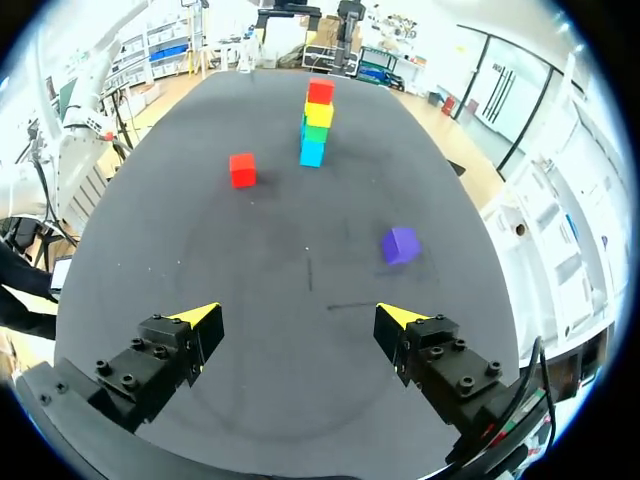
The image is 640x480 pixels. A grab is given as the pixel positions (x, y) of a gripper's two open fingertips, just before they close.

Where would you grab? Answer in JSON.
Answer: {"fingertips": [[224, 177], [263, 172]]}

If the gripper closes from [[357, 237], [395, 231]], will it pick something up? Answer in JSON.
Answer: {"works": false, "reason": "finger_hits_object"}

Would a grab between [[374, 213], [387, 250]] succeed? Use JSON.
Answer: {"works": false, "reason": "finger_hits_object"}

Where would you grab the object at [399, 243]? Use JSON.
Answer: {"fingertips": [[378, 228], [413, 272]]}

